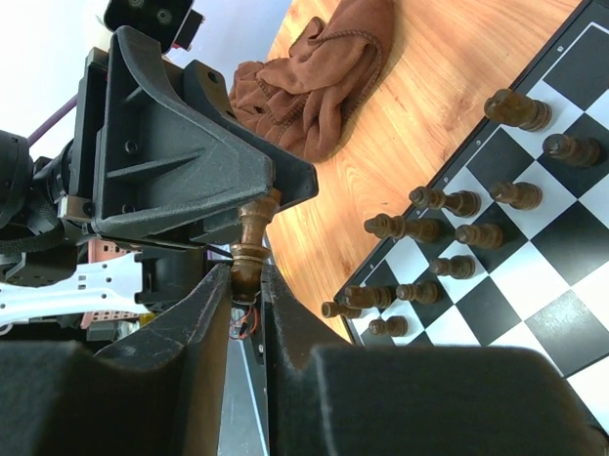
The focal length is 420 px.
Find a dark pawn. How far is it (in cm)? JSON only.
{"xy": [567, 148], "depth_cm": 19.6}
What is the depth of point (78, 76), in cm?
59.5
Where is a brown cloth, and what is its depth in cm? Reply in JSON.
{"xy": [296, 95], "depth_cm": 45.6}
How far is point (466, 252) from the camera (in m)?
0.263
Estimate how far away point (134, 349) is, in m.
0.073
